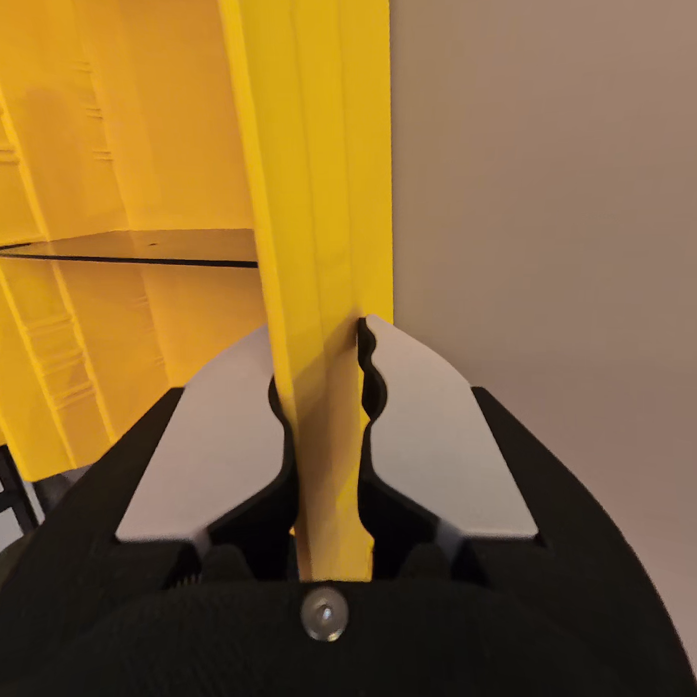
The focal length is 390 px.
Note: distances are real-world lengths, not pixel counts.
line length the spot at pixel 448,472 to the spot at pixel 672,254: 11.6 cm.
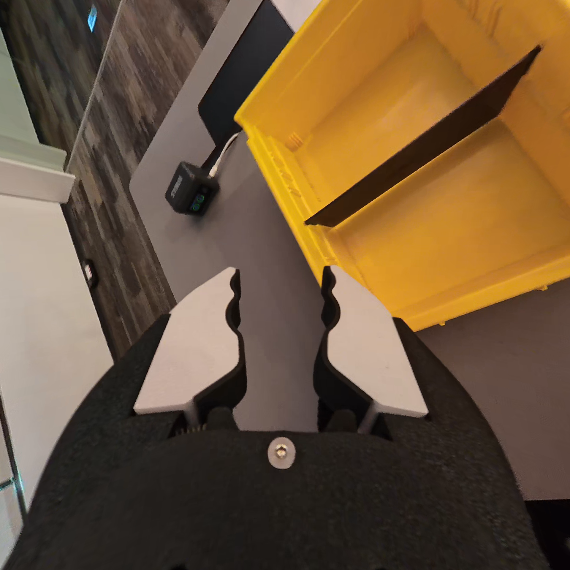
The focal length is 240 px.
line length the spot at pixel 131,242 to the spot at pixel 416,123: 228.3 cm.
